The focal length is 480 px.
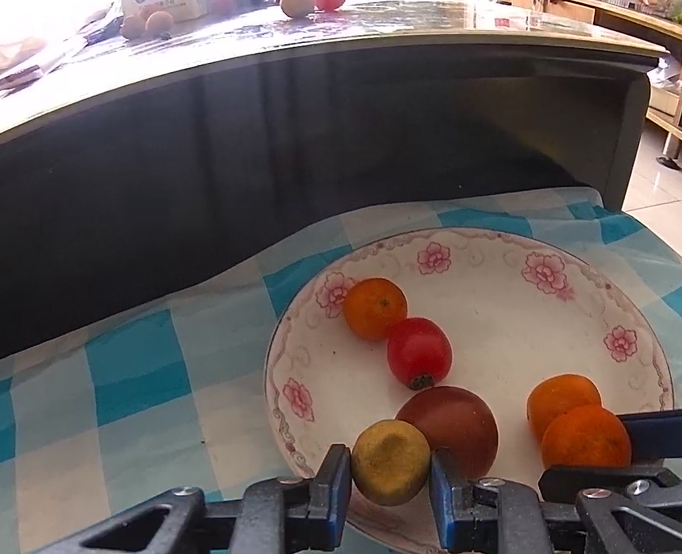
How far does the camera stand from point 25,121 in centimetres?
18.0

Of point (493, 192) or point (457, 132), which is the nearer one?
point (457, 132)

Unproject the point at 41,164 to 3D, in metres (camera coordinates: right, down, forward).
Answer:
(-0.148, -0.060, 0.201)

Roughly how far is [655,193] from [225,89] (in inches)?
43.72

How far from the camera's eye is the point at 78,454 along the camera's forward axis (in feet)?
0.70

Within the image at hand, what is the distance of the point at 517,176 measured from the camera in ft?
1.08

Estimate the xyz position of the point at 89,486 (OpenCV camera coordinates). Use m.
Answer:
(-0.127, 0.098, 0.199)

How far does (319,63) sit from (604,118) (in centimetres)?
22.9

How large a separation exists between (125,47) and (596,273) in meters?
0.40

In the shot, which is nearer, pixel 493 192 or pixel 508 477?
pixel 508 477

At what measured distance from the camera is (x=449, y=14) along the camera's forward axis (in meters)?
0.31

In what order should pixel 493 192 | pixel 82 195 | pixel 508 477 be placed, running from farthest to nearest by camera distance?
1. pixel 493 192
2. pixel 82 195
3. pixel 508 477

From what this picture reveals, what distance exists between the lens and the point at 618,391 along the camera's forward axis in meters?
0.20

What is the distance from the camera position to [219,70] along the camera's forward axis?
20.6cm

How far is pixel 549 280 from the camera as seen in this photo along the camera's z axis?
9.83 inches

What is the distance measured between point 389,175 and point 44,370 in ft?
0.79

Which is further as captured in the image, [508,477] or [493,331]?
[493,331]

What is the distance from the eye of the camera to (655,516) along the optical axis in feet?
0.23

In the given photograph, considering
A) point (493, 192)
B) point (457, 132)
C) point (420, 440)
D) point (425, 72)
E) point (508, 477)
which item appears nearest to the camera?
point (420, 440)

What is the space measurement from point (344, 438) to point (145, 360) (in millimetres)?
125

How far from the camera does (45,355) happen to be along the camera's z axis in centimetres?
25.6

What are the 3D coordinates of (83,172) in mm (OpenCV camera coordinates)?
(-130, -56, 216)

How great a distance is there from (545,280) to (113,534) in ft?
0.79
